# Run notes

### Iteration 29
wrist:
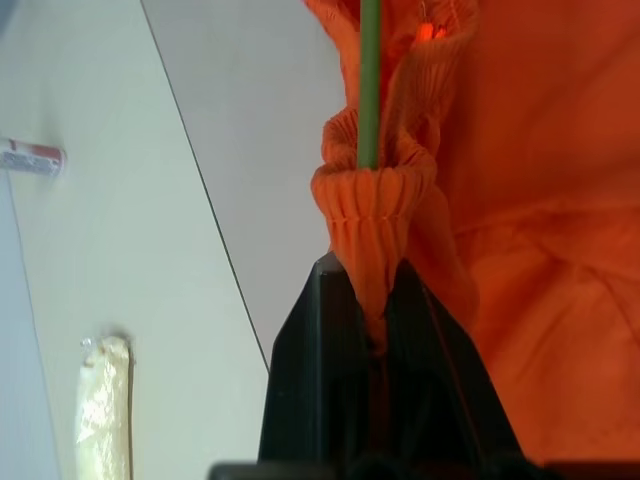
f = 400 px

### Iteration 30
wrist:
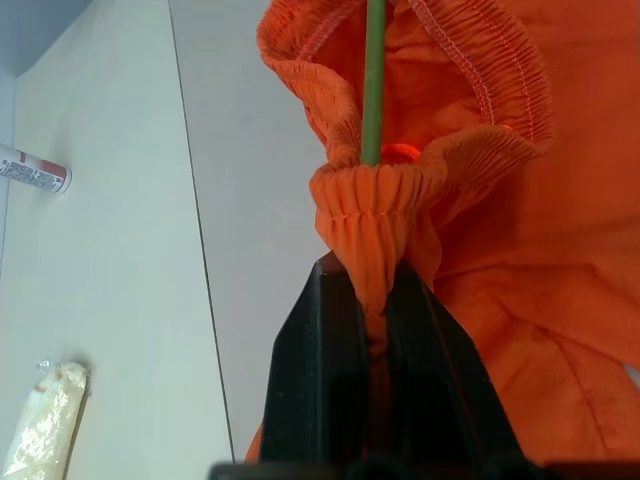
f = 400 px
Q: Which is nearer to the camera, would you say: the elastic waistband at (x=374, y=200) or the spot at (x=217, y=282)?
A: the elastic waistband at (x=374, y=200)
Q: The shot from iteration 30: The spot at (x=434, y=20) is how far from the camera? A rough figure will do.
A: 11cm
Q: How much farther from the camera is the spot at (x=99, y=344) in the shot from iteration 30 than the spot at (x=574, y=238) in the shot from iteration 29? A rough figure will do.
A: 22cm
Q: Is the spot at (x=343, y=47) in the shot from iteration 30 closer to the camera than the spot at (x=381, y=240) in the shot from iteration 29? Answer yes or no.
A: no
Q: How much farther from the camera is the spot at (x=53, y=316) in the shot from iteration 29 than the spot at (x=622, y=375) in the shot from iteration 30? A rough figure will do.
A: 35cm
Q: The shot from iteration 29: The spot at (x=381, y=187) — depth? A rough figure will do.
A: 6cm
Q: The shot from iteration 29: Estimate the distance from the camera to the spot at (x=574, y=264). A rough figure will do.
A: 16cm
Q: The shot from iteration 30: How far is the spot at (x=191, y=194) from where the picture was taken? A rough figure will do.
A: 37cm
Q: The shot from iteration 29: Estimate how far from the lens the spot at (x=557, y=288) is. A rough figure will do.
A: 17cm
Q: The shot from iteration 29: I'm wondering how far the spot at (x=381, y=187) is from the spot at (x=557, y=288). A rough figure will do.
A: 14cm
